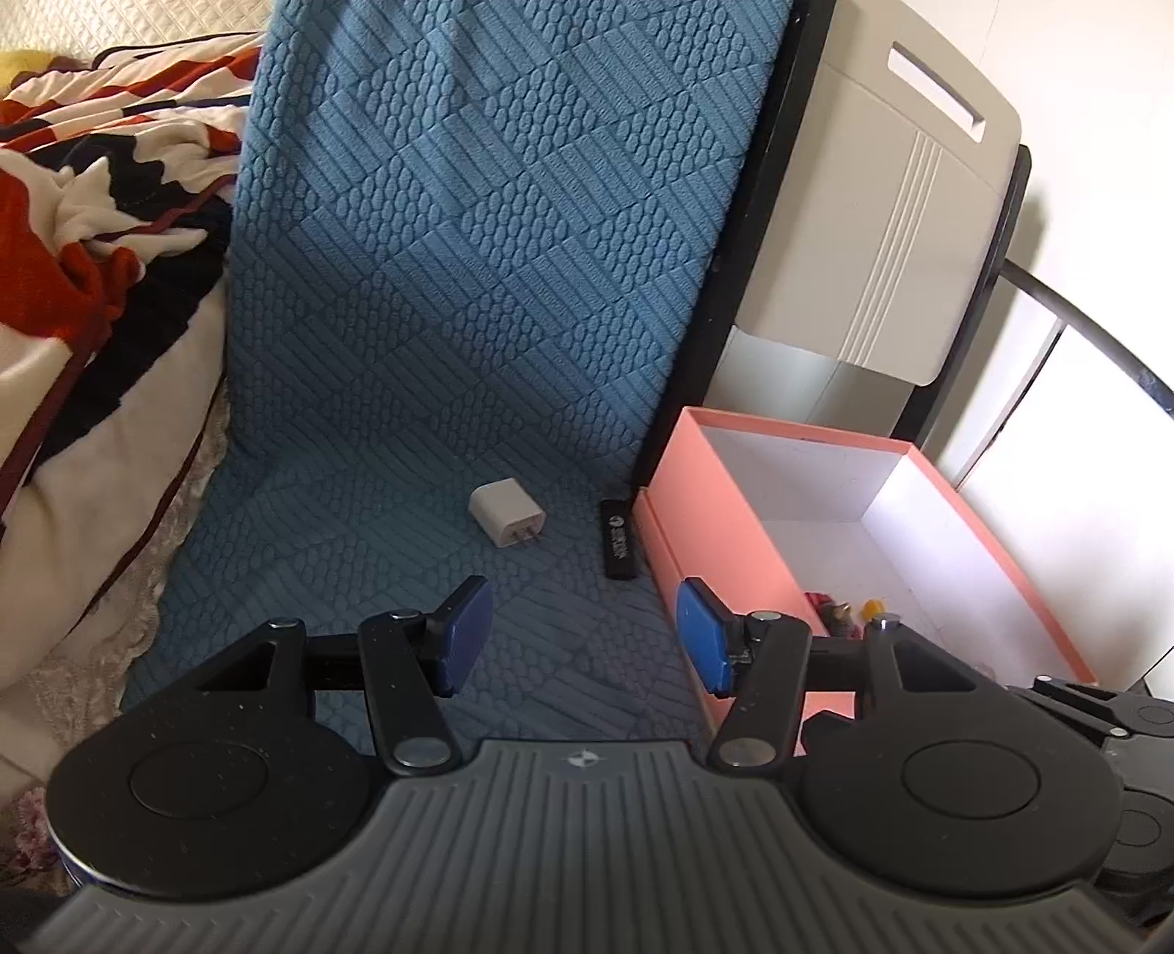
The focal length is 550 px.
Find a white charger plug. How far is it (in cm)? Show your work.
Location: (508, 512)
Endpoints: (484, 485), (528, 539)
Size in pixels = √((528 - 484)² + (539 - 485)²) = 70 px
Actual size ≈ 5.6 cm
Distance from the camera = focal length × actual size / size in pixels = 550 × 5.6 / 70 = 44.0 cm
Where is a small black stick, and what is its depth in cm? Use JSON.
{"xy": [618, 540], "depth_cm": 46.1}
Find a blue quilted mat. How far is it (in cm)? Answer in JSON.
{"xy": [456, 309], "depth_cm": 40.0}
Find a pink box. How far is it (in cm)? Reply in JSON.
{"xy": [705, 514], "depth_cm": 39.8}
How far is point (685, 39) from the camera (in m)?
0.304
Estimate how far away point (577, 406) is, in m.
0.467
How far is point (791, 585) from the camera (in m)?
0.302
